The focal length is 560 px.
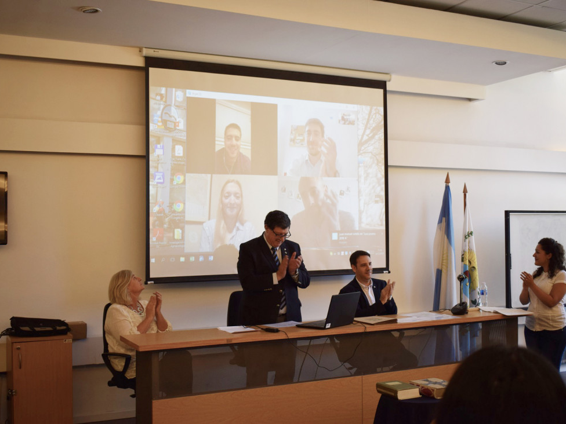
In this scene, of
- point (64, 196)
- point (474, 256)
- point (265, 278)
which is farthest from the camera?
point (474, 256)

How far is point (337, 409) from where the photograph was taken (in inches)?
143

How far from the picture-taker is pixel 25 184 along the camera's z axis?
15.6ft

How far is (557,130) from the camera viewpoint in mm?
7182

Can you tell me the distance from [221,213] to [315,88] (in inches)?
64.4

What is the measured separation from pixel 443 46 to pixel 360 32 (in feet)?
3.04

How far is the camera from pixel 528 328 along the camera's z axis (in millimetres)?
4855

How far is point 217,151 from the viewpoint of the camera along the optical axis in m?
5.26

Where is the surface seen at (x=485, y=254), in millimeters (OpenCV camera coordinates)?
(2426, 510, 6612)

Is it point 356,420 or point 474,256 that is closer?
point 356,420

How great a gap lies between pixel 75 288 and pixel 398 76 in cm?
398

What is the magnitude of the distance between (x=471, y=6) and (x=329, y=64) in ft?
4.75

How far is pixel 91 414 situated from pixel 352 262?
2.63m

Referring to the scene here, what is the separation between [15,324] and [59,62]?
7.36 feet

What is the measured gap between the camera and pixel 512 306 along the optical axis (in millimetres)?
6160

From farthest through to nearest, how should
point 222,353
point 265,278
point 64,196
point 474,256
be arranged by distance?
point 474,256, point 64,196, point 265,278, point 222,353

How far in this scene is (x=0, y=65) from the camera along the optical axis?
15.4 ft

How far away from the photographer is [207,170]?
17.1 feet

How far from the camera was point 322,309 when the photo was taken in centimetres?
577

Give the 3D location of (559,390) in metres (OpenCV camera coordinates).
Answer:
(0.39, 0.25, 0.78)

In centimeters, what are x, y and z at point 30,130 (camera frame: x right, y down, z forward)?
(-212, -69, 471)

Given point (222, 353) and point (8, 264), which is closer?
point (222, 353)

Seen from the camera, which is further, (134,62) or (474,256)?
(474,256)
